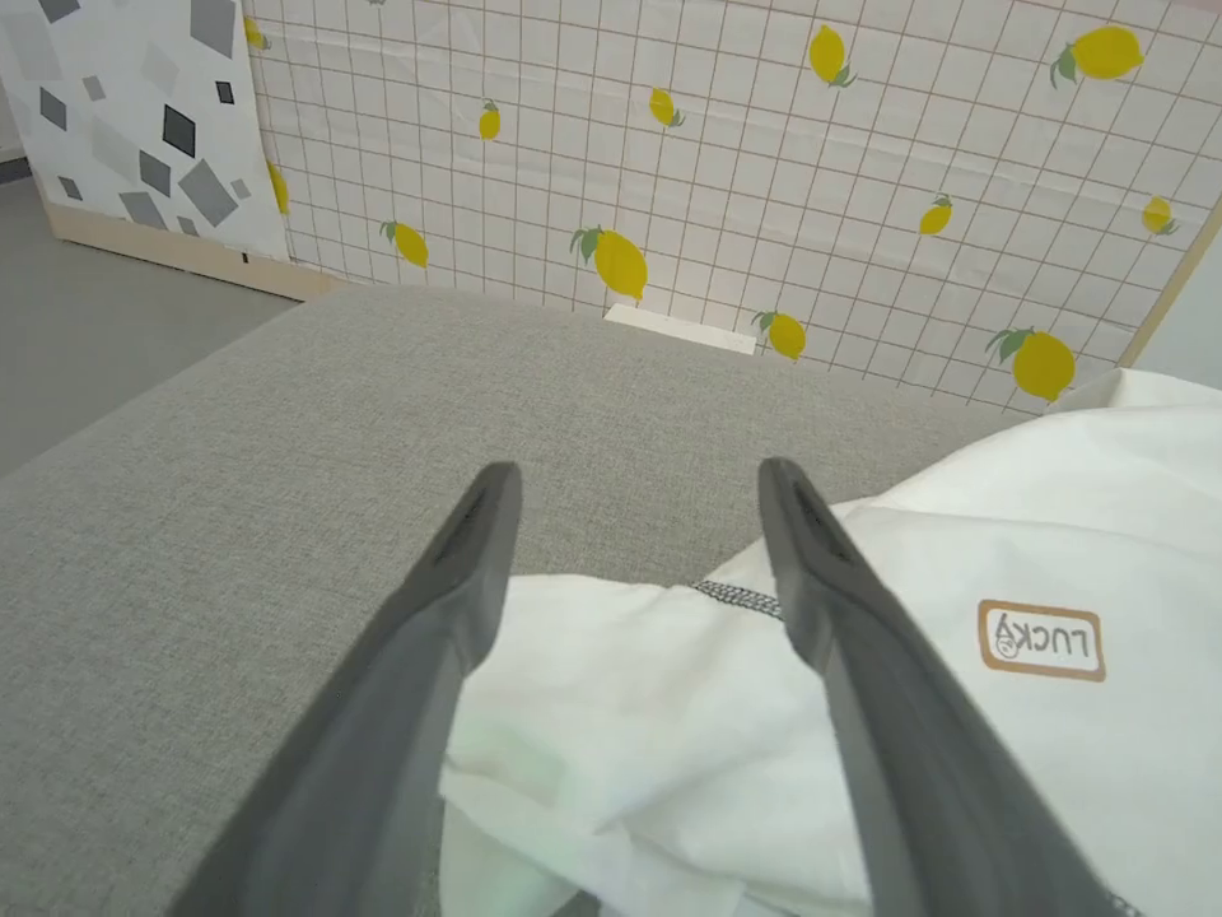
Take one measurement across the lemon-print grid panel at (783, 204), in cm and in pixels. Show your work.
Physical size ≈ 126.1 cm
Opposite edges: (285, 204), (1213, 204)
Size in the image = 1213 - 285 = 928 px
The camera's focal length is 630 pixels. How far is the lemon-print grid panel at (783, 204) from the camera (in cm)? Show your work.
Distance from the camera = focal length * physical size / size in the image = 630 * 126.1 / 928 = 85.6 cm
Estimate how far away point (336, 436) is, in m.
0.295
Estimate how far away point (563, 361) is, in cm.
37.0
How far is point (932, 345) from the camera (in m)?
0.853
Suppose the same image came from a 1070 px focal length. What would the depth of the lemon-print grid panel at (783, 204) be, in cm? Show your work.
Distance from the camera = focal length * physical size / size in the image = 1070 * 126.1 / 928 = 145.4 cm
